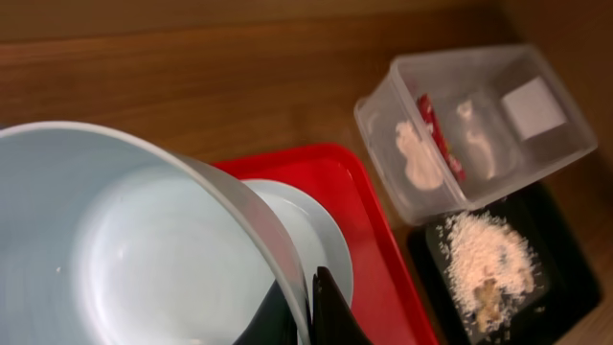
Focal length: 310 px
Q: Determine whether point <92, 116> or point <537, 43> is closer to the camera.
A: point <92, 116>
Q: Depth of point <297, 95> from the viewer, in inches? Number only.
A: 15.9
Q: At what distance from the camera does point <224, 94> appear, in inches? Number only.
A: 14.4
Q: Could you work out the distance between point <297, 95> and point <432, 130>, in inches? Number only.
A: 7.6
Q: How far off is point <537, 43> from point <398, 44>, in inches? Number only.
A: 15.7
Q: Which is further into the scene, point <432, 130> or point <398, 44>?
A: point <398, 44>
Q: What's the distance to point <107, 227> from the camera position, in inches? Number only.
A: 5.2
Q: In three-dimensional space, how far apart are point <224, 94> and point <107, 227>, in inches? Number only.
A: 10.3
